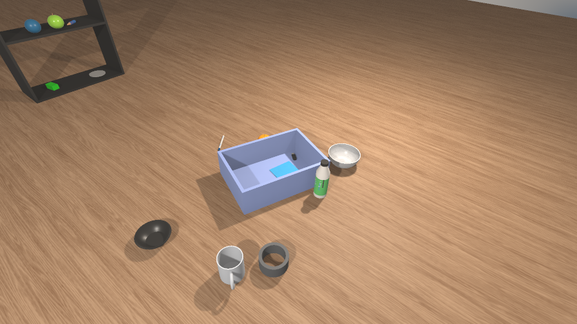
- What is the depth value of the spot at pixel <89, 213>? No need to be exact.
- 110cm.
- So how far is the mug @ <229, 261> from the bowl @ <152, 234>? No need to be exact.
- 30cm.
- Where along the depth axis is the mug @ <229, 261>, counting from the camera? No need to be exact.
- 96cm.
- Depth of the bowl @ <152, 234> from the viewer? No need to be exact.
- 103cm.
